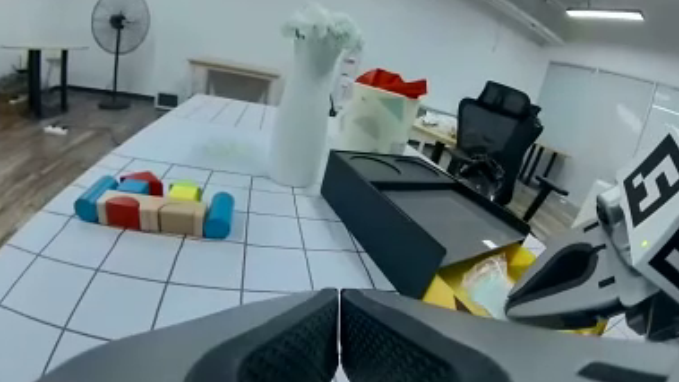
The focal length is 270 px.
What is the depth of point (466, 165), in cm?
148.2
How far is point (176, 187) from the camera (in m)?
0.305
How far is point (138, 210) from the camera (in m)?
0.250
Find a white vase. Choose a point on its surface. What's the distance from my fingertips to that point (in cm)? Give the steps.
Where the fingertips would meet: at (355, 281), depth ≈ 11.0 cm
White vase: at (301, 117), depth ≈ 42.6 cm
Forward = object depth - fingertip depth = 42.6 - 11.0 = 31.6 cm
Right of the fingertips ≈ -6.4 cm
Down from the fingertips ≈ -11.6 cm
Distance = √(forward² + right² + down²) = √(31.6² + (-6.4)² + (-11.6)²) = 34.3 cm
